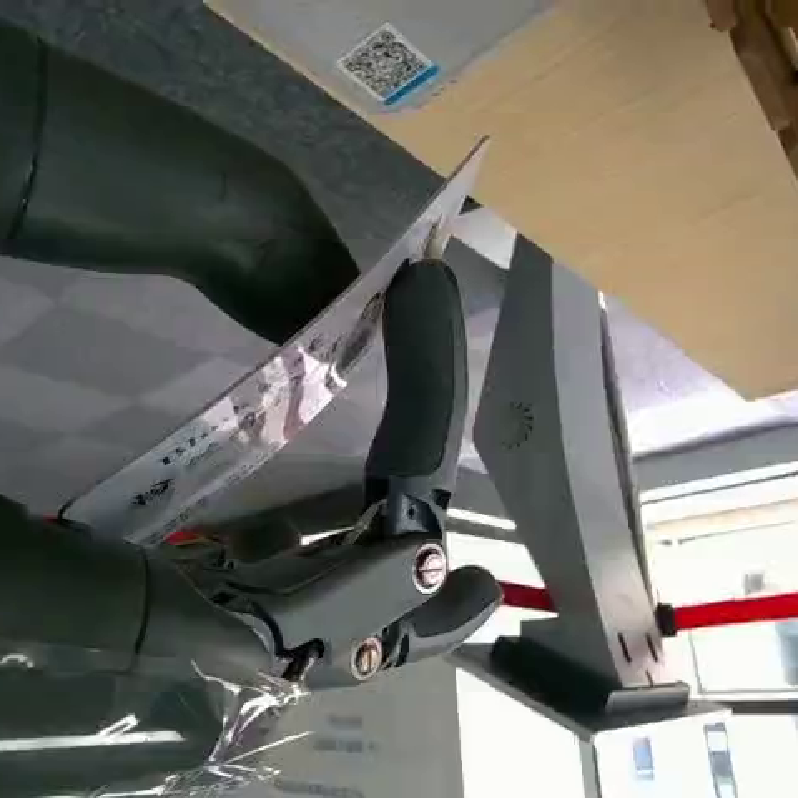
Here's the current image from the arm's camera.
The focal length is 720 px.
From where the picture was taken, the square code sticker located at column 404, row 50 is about 21.7 cm away.
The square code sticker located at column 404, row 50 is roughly 2.3 cm across.
